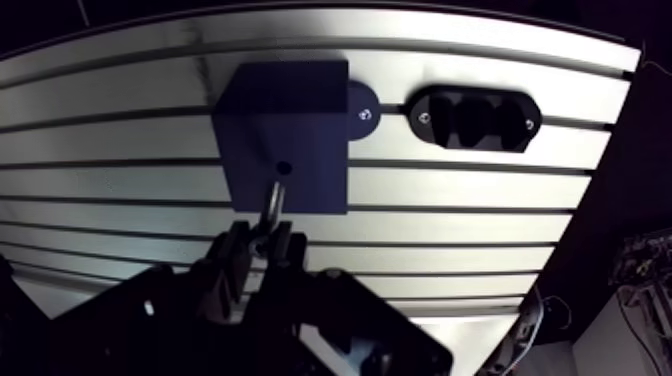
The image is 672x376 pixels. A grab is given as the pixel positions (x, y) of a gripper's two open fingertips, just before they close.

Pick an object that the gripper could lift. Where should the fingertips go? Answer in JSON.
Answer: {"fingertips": [[474, 155], [488, 71]]}

